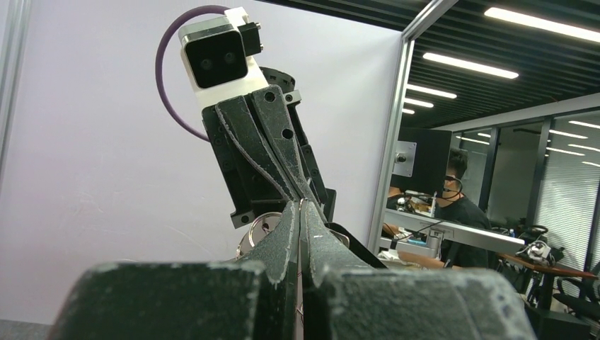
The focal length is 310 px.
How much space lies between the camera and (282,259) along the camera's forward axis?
0.263 feet

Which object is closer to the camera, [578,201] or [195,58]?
[195,58]

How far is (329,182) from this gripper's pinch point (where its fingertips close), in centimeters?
72.2

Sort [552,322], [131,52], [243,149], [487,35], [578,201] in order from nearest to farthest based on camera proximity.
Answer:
[243,149] → [131,52] → [552,322] → [487,35] → [578,201]

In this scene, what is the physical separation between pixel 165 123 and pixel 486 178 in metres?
5.004

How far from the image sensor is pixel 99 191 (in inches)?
32.10

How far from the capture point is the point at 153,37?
2.685 ft

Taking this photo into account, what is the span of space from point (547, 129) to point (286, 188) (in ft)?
17.056

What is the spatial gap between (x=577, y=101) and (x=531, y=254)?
2.501 m

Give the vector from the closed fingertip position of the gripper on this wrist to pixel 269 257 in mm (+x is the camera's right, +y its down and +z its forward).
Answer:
(-8, 5, -67)

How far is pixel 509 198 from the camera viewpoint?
4349 mm

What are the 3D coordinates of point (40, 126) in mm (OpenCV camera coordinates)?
(-698, -117, 798)

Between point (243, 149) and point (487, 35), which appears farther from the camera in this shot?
point (487, 35)

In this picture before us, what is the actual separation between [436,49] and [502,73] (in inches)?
36.17

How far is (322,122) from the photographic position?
0.864 metres

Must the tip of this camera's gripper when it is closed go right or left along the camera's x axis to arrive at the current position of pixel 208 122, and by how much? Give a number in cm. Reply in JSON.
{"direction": "left", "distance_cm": 7.0}

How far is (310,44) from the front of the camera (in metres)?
0.856

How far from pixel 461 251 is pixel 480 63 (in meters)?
3.039

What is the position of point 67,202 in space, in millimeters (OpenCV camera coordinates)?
(-634, 86, 808)

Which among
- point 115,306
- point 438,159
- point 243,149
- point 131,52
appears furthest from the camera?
point 438,159

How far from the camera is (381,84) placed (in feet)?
2.878

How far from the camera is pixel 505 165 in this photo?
4561mm

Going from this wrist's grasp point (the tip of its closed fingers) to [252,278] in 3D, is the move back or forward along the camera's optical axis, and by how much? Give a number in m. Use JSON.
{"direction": "back", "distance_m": 0.114}

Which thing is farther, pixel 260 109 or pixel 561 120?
pixel 561 120

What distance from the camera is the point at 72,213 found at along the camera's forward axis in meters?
0.809

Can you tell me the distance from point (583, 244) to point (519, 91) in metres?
2.017

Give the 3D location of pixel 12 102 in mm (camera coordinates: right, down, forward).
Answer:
(-758, -177, 784)
